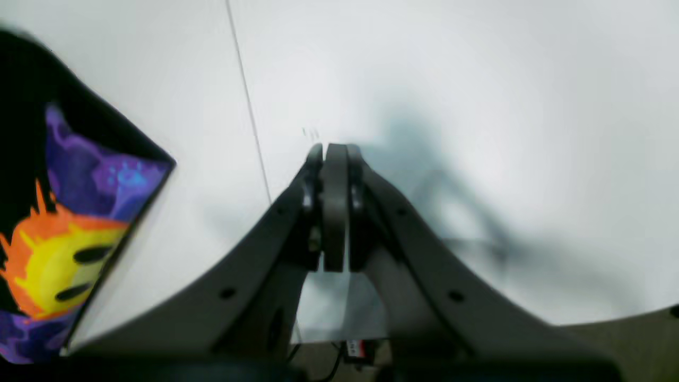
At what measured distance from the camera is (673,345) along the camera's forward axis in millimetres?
715

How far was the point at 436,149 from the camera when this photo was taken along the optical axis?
0.501 ft

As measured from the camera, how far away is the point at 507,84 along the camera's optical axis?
14.3 cm

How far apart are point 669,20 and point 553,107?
6.0 cm

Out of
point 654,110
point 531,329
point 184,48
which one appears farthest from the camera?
point 184,48

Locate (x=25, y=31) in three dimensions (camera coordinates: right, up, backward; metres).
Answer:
(-0.234, 0.119, -0.211)

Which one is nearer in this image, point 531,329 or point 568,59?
point 531,329

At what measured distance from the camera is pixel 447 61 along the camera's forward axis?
14.8cm

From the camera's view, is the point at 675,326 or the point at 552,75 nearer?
the point at 552,75

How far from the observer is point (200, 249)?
0.190 meters

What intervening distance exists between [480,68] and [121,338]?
0.168 m

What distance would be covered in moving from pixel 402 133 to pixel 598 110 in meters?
0.090

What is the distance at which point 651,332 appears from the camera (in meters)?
0.725

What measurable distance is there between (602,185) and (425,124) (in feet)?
0.289

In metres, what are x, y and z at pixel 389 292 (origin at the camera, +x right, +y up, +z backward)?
(0.014, -0.027, -0.079)

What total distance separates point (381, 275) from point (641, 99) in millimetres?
150

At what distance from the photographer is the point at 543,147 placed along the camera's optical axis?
0.142m

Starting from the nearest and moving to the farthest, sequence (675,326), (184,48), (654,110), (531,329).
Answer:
(531,329), (654,110), (184,48), (675,326)

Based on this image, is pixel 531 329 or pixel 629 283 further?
pixel 629 283

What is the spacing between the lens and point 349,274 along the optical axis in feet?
0.554

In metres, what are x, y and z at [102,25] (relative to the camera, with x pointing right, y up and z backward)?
(-0.160, 0.112, -0.194)

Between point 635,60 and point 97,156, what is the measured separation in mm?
291

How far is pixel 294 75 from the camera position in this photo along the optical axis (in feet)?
0.546
